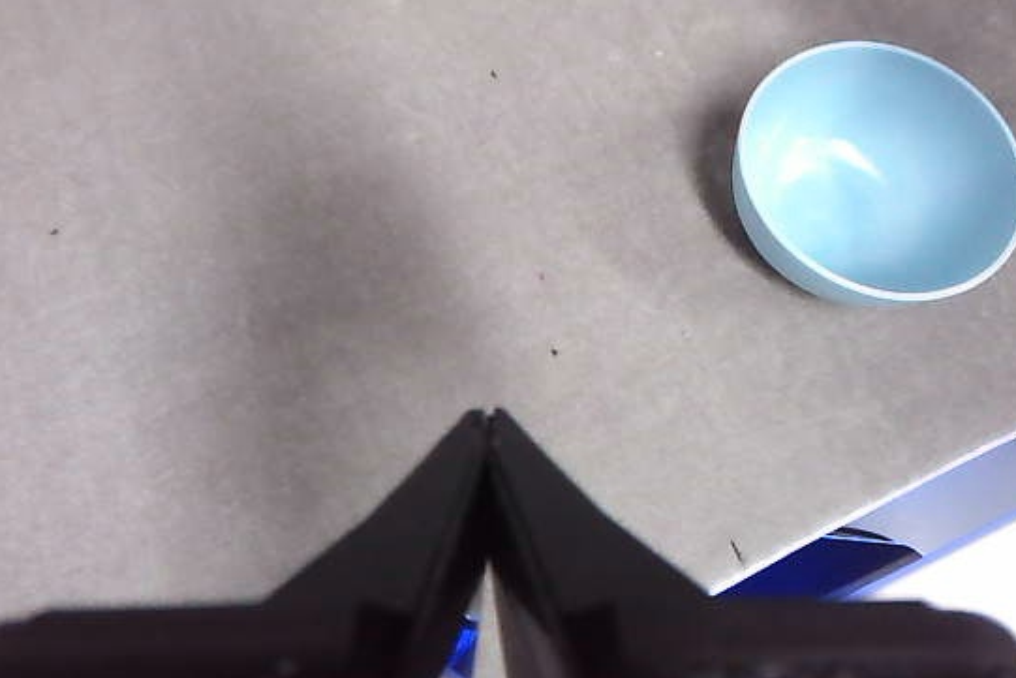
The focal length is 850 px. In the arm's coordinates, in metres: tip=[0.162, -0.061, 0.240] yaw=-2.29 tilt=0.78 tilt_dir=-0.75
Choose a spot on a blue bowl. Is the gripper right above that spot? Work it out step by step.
Blue bowl: pixel (881, 194)
Where the gripper would land: (475, 584)
Offset right in the image ≈ 0.193 m
Offset up in the image ≈ 0.171 m
Image right, in the arm's axes = (cos(yaw), sin(yaw)) = (cos(-2.29), sin(-2.29)) = (-0.659, -0.752)
Image up, in the arm's axes = (-sin(yaw), cos(yaw)) = (0.752, -0.659)
Move = offset right · image right + offset up · image up = 0.193 · (-0.659, -0.752) + 0.171 · (0.752, -0.659) = (0.001, -0.258) m
Target = tip + move = (0.162, -0.061) + (0.001, -0.258) = (0.163, -0.319) m
Distance to move = √(0.001² + (-0.258)²) = 0.258 m
Lined up (within 0.02 m)? 0.258 ≥ 0.02, so no
